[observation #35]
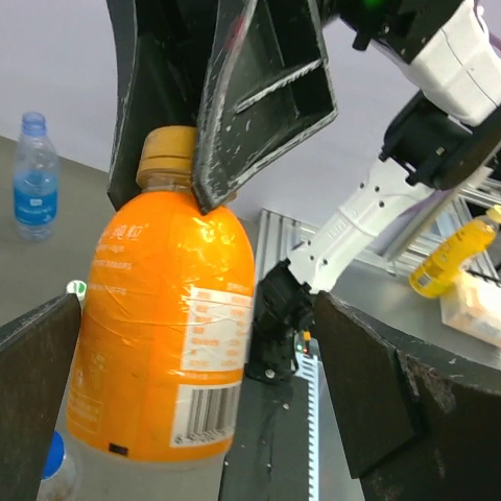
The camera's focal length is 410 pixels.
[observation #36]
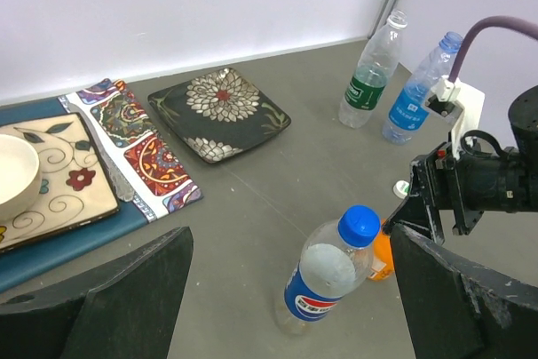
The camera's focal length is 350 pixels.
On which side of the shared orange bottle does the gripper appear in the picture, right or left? Left
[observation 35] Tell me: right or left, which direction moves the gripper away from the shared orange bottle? Right
